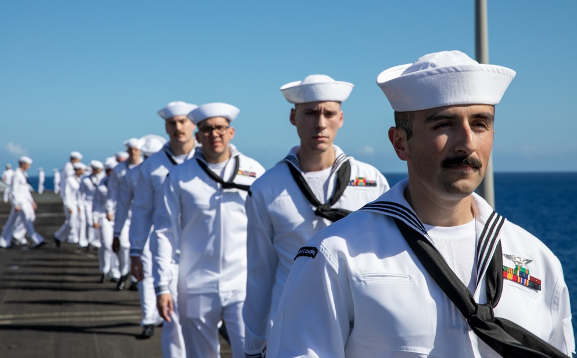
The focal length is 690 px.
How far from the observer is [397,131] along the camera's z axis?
2.35m

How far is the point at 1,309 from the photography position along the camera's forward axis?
35.6ft

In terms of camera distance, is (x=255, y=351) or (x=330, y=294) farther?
(x=255, y=351)

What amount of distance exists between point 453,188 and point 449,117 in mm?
220

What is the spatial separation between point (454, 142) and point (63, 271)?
46.8ft

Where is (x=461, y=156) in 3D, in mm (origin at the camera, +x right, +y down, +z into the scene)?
(526, -68, 2104)

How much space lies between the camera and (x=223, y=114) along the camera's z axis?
19.4 feet

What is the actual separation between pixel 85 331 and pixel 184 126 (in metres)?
3.41

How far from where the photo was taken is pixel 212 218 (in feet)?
18.7

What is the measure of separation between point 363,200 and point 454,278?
87.9 inches

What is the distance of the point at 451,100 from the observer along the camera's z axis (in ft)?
7.00

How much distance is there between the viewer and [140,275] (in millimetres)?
7441

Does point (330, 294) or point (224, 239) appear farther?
point (224, 239)

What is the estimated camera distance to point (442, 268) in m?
2.08

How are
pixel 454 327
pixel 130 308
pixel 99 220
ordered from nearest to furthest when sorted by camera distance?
pixel 454 327, pixel 130 308, pixel 99 220

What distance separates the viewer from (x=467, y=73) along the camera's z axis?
2160 mm

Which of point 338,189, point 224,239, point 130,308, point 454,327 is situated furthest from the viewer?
point 130,308

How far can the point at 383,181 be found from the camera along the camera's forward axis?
14.6 ft

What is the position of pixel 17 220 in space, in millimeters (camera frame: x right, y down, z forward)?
(-7989, 1217, 20391)

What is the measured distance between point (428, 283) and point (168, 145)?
20.3 feet

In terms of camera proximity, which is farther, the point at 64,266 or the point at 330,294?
the point at 64,266

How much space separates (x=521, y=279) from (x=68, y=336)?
781cm

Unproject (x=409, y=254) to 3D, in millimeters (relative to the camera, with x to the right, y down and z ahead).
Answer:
(374, 233, 2137)
